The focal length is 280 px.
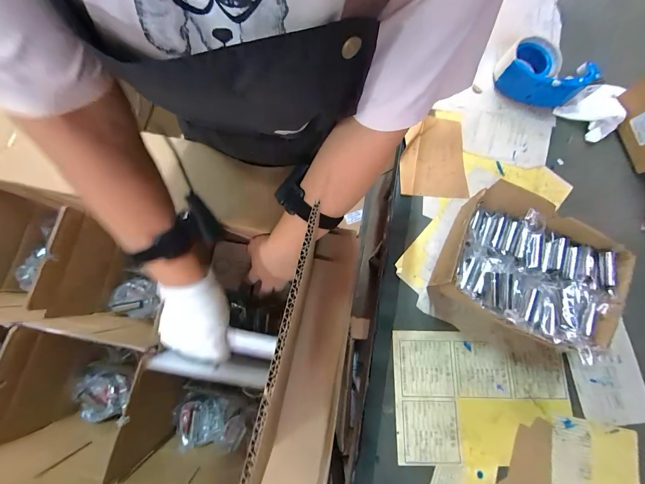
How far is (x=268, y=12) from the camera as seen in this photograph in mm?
165

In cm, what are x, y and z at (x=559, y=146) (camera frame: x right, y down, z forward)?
(43.1, -17.4, 50.5)

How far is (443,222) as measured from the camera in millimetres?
468

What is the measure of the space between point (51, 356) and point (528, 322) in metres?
0.698

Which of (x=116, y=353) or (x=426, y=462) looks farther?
(x=116, y=353)

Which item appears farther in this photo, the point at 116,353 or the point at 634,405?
the point at 116,353

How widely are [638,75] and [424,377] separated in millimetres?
840

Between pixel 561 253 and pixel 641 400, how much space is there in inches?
9.75

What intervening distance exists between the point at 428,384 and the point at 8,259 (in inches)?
29.72

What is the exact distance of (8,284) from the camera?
510 millimetres

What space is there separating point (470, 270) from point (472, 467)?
0.272m

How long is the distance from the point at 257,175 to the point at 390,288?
31.2cm

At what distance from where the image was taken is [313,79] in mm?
207

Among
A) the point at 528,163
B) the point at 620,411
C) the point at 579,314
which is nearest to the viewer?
the point at 579,314

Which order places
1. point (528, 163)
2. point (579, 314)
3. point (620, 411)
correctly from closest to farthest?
point (579, 314) < point (620, 411) < point (528, 163)

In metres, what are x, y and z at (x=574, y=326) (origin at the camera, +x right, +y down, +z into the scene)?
(0.320, 0.107, 0.353)

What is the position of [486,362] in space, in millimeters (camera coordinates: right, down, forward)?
(247, 181, 418)

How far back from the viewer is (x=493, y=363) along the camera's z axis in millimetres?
418

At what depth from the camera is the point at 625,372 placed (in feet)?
1.351

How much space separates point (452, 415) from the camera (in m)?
0.400

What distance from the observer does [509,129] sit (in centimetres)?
50.7

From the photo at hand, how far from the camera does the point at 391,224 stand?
46.9 cm

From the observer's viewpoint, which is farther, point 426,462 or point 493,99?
point 493,99
